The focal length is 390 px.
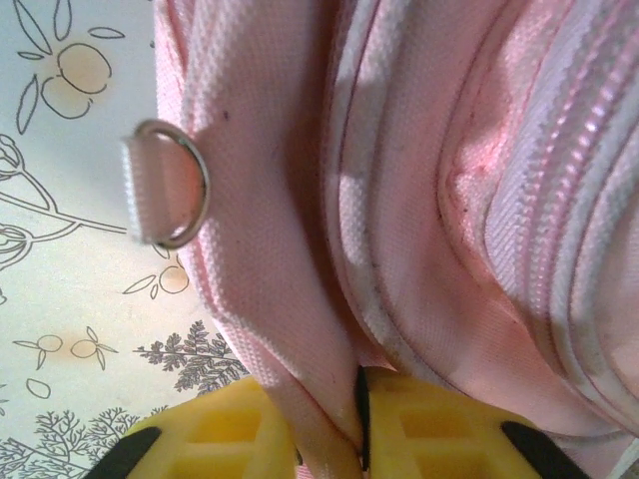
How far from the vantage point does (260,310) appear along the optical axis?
66mm

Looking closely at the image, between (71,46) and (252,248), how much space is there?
0.07m

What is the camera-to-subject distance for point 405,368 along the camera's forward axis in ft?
0.31

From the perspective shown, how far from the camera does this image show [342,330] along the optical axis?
83mm

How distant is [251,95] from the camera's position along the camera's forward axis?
6.3 cm

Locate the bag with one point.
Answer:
[419, 200]

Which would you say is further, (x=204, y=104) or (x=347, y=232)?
(x=347, y=232)

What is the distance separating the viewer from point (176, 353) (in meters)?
0.13

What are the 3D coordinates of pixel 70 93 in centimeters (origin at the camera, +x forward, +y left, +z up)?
(8.9, 5.8, 3.4)

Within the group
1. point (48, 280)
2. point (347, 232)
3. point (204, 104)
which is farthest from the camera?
point (48, 280)

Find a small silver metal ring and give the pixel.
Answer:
(172, 184)

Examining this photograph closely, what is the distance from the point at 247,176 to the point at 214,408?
0.140 feet

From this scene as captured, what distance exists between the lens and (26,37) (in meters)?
0.08

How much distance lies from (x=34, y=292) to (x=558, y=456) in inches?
4.86

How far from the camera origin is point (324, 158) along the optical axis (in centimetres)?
7.7

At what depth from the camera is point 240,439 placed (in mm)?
67

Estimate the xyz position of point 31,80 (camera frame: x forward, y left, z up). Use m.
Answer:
(0.085, 0.064, 0.035)

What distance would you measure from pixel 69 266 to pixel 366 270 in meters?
0.08

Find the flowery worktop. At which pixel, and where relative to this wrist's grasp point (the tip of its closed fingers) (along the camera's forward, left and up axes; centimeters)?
(70, 330), offset (1.9, 7.6, 0.8)

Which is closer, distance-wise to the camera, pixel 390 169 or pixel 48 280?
pixel 390 169
